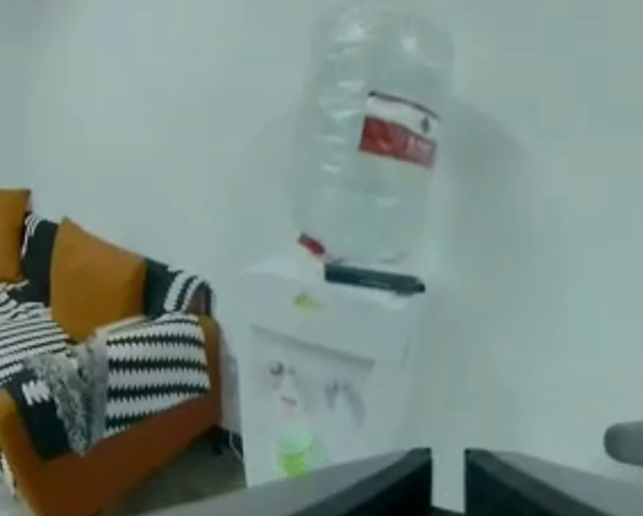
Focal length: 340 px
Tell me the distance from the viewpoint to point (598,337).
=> approx. 61.1 centimeters
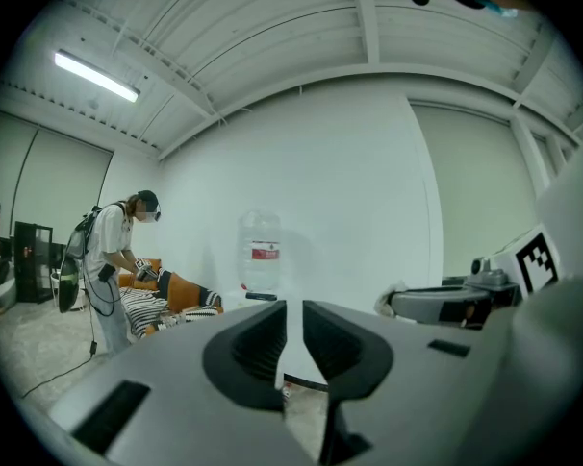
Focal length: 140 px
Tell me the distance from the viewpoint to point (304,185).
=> approx. 103.3 centimeters
